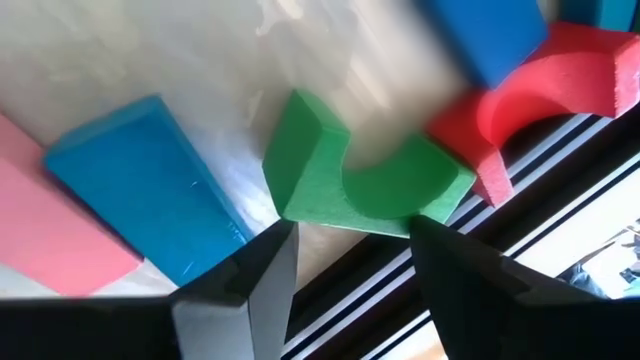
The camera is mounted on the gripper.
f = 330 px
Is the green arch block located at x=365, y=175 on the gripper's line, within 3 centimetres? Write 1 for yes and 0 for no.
1

